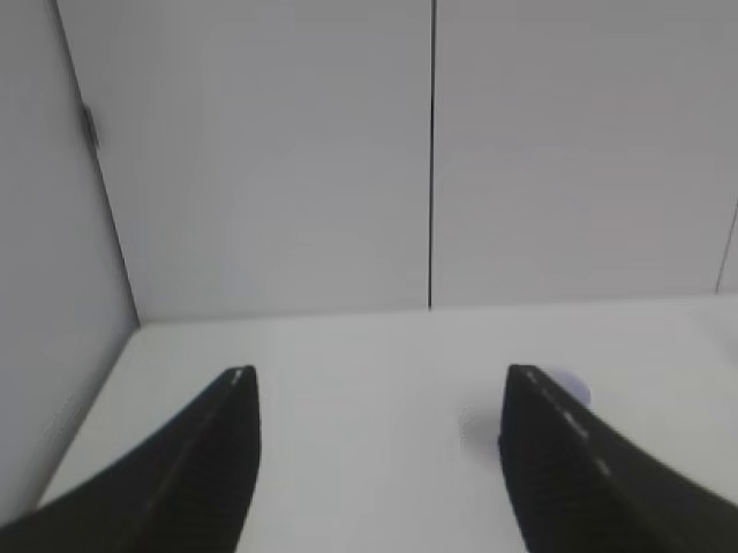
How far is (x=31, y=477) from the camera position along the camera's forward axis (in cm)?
55.2

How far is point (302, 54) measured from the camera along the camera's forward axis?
626 mm

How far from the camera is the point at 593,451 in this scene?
0.08 meters

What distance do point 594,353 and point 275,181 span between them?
460 mm

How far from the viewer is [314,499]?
1.748 feet

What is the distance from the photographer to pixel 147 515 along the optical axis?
70 mm

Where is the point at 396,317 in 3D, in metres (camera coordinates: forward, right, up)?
(0.812, 0.039, -0.085)

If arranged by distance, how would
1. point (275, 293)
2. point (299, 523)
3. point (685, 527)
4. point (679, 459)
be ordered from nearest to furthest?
1. point (685, 527)
2. point (299, 523)
3. point (679, 459)
4. point (275, 293)

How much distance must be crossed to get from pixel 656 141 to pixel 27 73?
0.69 meters

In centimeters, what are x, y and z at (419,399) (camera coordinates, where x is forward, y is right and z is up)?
(65.8, 5.8, -16.4)

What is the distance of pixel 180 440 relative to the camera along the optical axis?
0.09 m

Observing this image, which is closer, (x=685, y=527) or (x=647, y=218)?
(x=685, y=527)

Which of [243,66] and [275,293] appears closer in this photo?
[243,66]

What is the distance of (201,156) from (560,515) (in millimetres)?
647

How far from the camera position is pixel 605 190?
0.71 metres

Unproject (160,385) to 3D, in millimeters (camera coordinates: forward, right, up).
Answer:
(689, -251, -154)

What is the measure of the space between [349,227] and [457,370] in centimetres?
22.4

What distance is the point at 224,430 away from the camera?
9.8cm

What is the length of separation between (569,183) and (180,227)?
486 mm

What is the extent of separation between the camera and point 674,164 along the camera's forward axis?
0.70 meters

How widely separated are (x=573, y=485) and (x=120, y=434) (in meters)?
0.63

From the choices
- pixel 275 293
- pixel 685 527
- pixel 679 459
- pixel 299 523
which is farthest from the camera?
pixel 275 293

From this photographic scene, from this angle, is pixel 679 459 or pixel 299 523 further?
pixel 679 459
